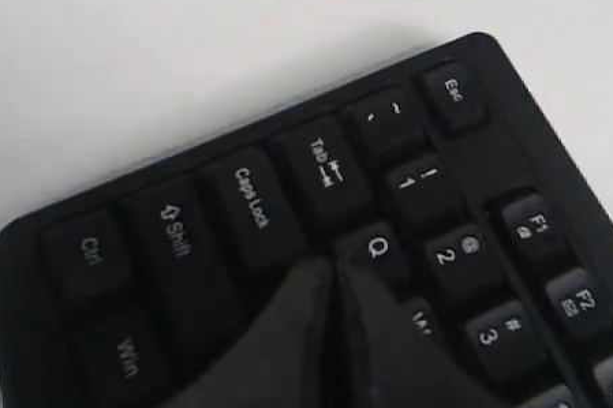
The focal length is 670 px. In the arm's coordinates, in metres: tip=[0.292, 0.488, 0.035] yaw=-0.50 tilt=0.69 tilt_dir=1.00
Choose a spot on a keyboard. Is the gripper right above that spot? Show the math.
Keyboard: at (426, 168)
Going straight down, the gripper lands at: (315, 351)
Offset right in the image: about 0.025 m
Offset up in the image: about 0.041 m
Image right, in the arm's axes = (cos(yaw), sin(yaw)) = (cos(-0.50), sin(-0.50)) = (0.878, -0.479)
Image up, in the arm's axes = (-sin(yaw), cos(yaw)) = (0.479, 0.878)
Move = offset right * image right + offset up * image up = 0.025 * (0.878, -0.479) + 0.041 * (0.479, 0.878) = (0.042, 0.024) m
Goal = tip + move = (0.292, 0.488) + (0.042, 0.024) = (0.334, 0.512) m
Length of the move = sqrt(0.042^2 + 0.024^2) = 0.048 m
Lined up (within 0.02 m)? 0.048 >= 0.02, so no
